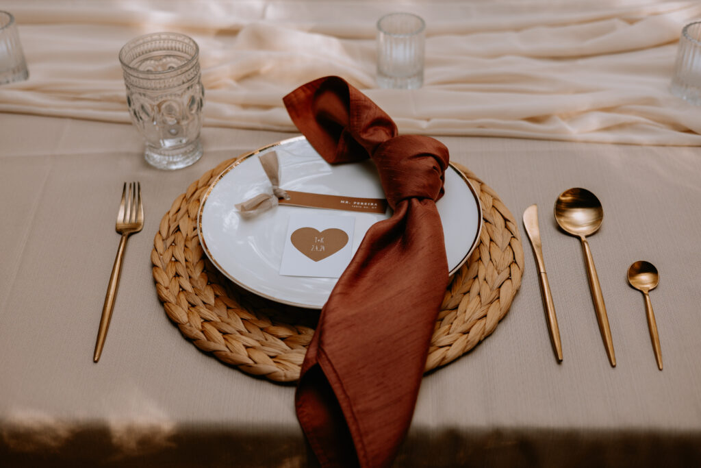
The width of the textured glass tumbler located at (166, 96) is 80 mm.
The distance between the lens and the gold spoon located at (581, 226) is 909 mm.
The physical length of the white dinner plate located at (269, 227) comes to roughly 262 mm.
The true length of the seagrass charger located at (294, 327), not its pixel size, is 318 mm.
The estimate for the length of the textured glass tumbler located at (166, 96) is 143 mm.
By my estimate, the white dinner plate located at (269, 227) is 874 mm from the camera.
Measured from the camera, the gold dinner knife located at (543, 276) is 858 mm away.
